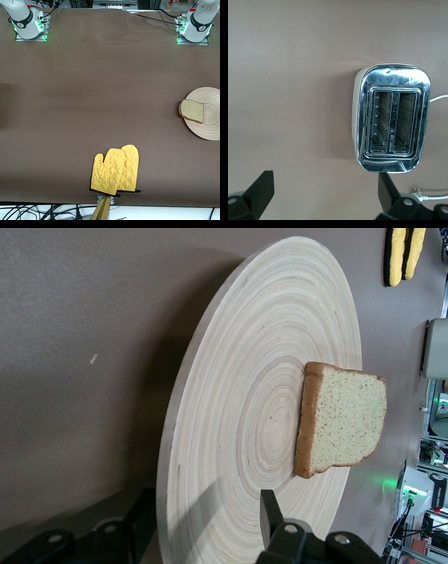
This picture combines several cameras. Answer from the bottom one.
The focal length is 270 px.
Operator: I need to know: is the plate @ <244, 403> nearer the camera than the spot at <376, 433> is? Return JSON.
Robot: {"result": true}
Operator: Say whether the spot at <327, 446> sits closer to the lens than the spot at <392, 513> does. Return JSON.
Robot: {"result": true}
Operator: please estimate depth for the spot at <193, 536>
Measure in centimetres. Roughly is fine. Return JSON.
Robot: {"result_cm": 15}
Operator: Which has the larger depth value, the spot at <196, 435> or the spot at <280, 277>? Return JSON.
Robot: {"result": "spot at <280, 277>"}
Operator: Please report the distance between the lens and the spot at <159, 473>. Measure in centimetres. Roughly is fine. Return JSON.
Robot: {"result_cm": 12}
